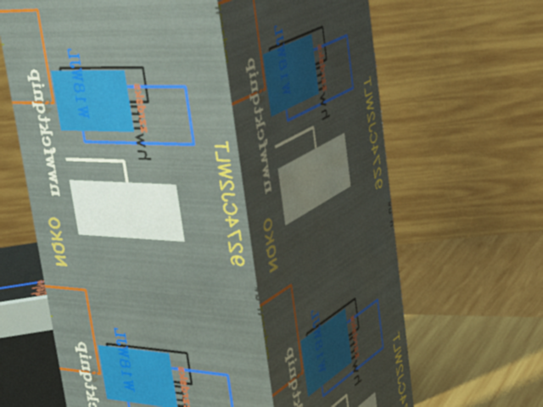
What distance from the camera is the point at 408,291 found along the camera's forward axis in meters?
3.02

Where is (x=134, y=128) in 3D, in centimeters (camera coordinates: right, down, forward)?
(-3.5, -1.9, 39.3)

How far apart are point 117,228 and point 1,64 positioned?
115.65 inches

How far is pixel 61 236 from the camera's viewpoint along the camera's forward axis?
0.42 meters

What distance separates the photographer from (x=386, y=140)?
3250 mm

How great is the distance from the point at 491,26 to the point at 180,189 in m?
2.83

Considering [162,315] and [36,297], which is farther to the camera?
[36,297]

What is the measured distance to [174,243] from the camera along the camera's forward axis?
0.40 meters

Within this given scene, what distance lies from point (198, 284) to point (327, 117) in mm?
58

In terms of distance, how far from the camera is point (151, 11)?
0.38m

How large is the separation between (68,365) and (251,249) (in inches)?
3.08

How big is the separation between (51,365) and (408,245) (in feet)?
9.21

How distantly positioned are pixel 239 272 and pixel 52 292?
0.215 feet

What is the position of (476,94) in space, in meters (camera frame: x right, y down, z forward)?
(0.430, -0.229, 3.205)

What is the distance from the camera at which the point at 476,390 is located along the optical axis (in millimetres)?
580

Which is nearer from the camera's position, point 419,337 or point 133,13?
point 133,13

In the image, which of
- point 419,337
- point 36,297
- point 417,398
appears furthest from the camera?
point 419,337

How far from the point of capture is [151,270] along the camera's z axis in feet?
1.33

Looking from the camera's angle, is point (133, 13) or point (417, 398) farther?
point (417, 398)

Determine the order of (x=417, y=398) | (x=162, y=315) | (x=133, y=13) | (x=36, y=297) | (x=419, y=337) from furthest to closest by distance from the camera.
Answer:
(x=419, y=337) > (x=417, y=398) > (x=36, y=297) > (x=162, y=315) > (x=133, y=13)

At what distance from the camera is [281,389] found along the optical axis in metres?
0.40

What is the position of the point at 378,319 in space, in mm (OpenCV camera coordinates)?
(31, 34, 443)

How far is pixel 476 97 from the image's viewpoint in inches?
126.24
